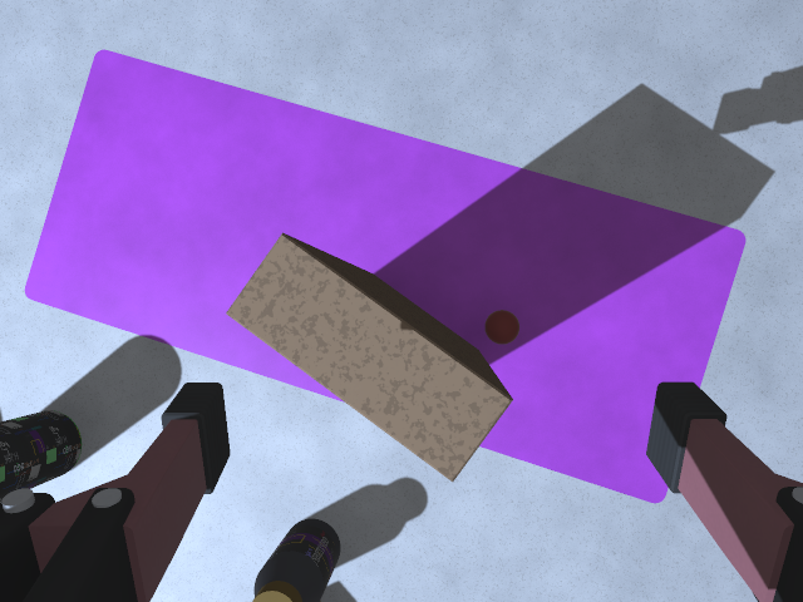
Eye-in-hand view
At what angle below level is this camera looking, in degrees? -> 85
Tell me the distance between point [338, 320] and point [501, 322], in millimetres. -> 231
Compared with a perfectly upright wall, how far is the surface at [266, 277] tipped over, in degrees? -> 90
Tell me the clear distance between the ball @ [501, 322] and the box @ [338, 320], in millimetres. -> 11
